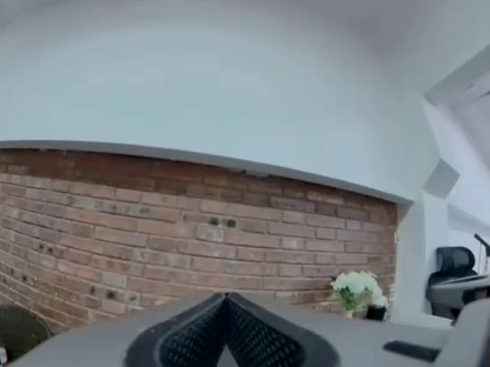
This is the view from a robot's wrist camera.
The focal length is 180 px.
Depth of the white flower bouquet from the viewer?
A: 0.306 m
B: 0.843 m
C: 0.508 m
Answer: C
